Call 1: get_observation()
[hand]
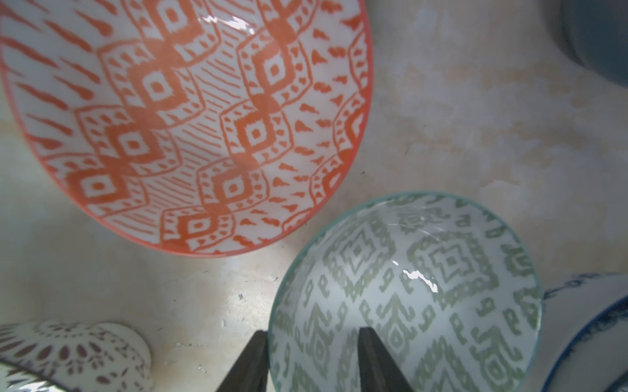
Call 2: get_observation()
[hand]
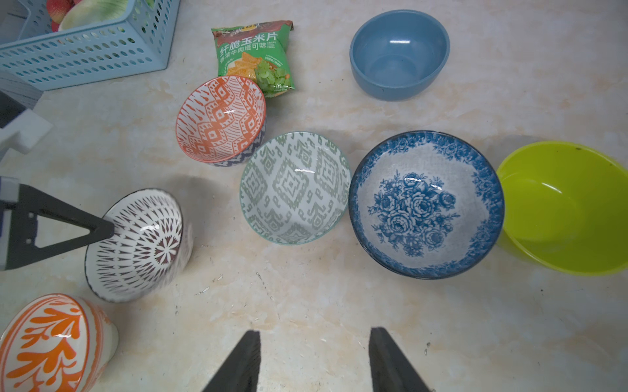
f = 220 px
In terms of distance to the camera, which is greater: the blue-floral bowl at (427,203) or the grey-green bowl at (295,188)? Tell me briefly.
Probably the grey-green bowl.
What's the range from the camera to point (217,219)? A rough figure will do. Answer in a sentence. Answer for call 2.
That's 29 cm.
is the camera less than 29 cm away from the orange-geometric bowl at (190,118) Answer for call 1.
yes
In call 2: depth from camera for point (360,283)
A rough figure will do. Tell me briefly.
24 cm from the camera.
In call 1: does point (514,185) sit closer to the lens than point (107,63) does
no
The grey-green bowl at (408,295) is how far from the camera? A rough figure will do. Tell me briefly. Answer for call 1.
Somewhere near 13 cm.
